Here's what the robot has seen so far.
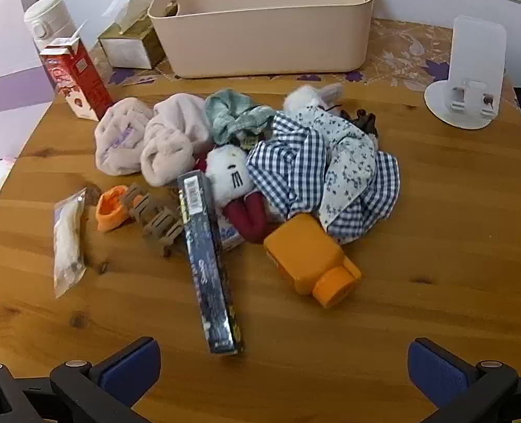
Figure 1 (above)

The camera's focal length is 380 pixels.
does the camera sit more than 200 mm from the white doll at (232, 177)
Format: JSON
{"value": true}

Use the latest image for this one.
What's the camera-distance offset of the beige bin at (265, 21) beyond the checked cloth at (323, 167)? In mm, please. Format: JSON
{"value_mm": 96}

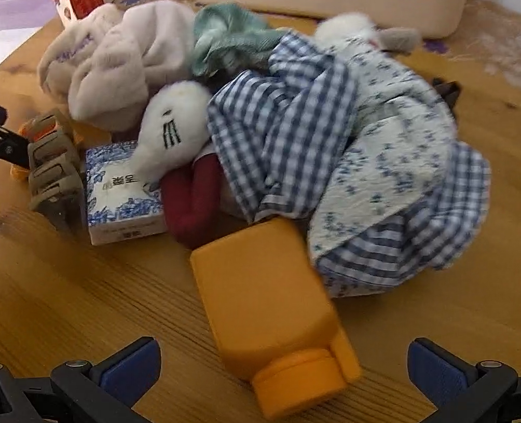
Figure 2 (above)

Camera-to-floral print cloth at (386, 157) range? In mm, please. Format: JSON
{"value_mm": 140}

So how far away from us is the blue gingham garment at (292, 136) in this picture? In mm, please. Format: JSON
{"value_mm": 145}

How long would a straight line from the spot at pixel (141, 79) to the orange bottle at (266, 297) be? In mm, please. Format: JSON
{"value_mm": 135}

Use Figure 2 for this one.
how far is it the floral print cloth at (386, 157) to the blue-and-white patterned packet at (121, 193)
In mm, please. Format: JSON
{"value_mm": 133}

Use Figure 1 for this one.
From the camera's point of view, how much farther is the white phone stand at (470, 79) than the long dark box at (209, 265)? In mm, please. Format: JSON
{"value_mm": 55}

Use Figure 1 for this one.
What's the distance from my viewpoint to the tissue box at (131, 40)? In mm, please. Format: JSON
{"value_mm": 504}

